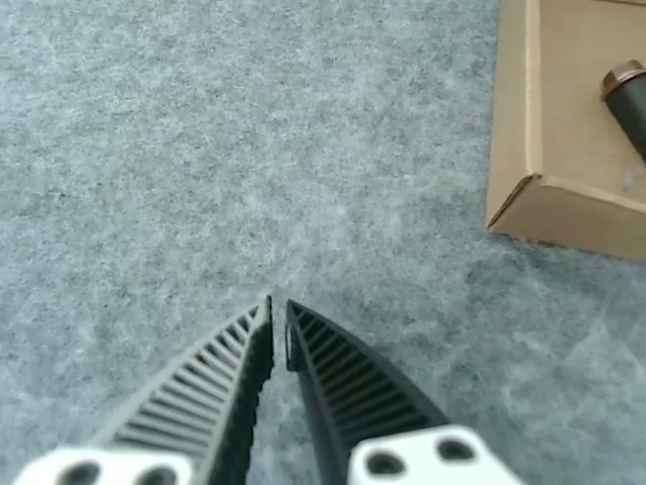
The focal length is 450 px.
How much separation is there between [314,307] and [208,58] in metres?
0.126

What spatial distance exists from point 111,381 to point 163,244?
52 millimetres

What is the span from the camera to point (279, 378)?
15.6 cm

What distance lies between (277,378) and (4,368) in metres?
0.096

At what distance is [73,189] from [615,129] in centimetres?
22.4

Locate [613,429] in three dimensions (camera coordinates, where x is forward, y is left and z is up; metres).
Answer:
(0.150, -0.096, -0.061)

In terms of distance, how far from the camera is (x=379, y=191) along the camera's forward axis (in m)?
0.182

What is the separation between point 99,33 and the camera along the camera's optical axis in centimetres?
21.3

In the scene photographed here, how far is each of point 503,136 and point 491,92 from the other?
3.8cm

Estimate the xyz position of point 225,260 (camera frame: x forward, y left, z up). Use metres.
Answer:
(0.172, 0.036, -0.006)

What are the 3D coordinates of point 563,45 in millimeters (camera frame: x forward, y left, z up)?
(203, -108, 88)

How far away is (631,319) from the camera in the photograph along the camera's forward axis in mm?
163

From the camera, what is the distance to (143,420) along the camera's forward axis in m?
0.085

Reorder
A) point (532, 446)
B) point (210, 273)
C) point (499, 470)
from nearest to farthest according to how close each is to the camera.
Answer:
1. point (499, 470)
2. point (532, 446)
3. point (210, 273)

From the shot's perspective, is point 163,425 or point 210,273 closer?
point 163,425

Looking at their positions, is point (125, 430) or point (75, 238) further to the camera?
point (75, 238)

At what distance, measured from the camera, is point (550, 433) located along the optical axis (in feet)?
0.490

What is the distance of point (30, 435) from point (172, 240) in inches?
3.13

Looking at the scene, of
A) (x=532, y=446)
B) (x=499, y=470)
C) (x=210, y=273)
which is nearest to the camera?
(x=499, y=470)

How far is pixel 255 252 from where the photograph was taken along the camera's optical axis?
173 millimetres

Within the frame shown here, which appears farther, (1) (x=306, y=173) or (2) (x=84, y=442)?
(1) (x=306, y=173)

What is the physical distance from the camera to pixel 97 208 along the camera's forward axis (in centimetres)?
18.0

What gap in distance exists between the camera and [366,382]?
3.70 inches
